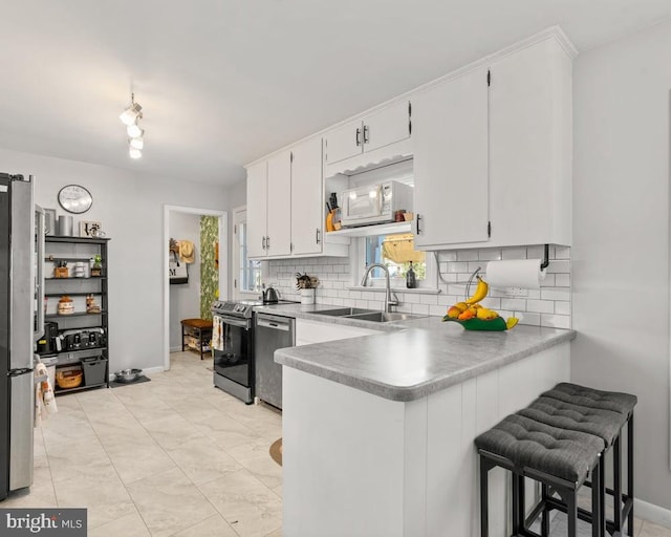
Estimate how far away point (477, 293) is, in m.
2.274
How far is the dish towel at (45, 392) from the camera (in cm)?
227.7
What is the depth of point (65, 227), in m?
4.039
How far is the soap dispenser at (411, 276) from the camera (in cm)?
311.1
